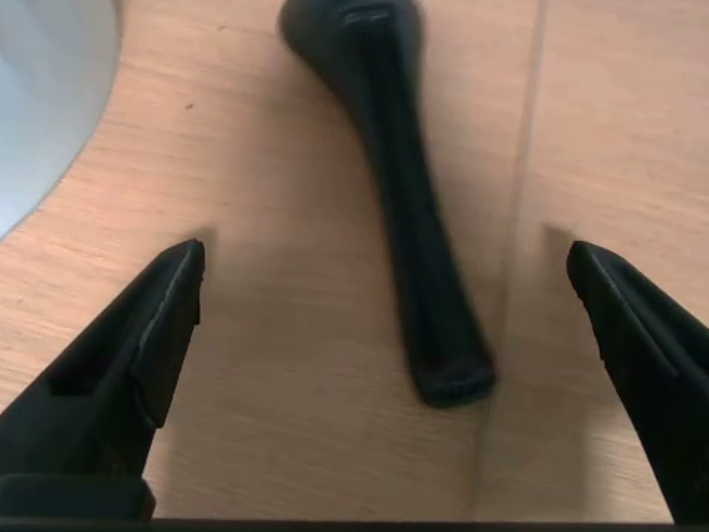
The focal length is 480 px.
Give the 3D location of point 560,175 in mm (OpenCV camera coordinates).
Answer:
(69, -31, 163)

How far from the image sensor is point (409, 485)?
5.33 inches

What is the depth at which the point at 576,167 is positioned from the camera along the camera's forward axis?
163mm

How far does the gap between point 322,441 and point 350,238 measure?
0.063m

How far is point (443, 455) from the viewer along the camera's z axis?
13.9 cm

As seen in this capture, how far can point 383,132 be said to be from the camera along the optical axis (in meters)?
0.152

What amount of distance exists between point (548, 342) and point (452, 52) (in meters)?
0.105

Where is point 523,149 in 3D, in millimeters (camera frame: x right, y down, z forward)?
(58, -40, 164)

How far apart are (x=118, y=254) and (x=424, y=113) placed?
111 millimetres

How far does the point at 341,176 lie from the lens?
0.162 m

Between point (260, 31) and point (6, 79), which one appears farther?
point (260, 31)

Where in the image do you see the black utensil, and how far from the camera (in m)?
[393,192], 0.148 m

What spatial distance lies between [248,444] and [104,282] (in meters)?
0.068

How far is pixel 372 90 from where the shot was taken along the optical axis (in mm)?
154

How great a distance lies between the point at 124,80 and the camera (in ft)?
0.551

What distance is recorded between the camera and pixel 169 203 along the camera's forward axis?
0.521 ft

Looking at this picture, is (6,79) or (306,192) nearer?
(6,79)
